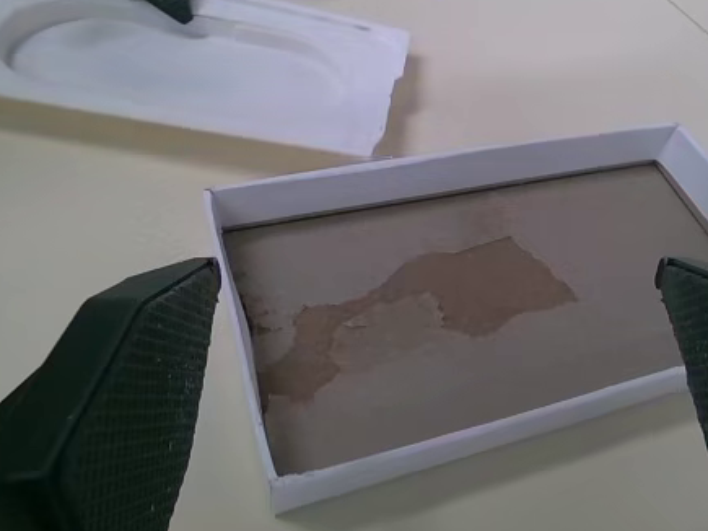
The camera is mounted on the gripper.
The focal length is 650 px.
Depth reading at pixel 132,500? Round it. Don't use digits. Three inches.
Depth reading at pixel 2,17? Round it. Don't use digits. Ten inches.
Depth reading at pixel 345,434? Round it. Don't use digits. Seven inches.
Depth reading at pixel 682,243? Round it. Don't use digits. Nine inches.
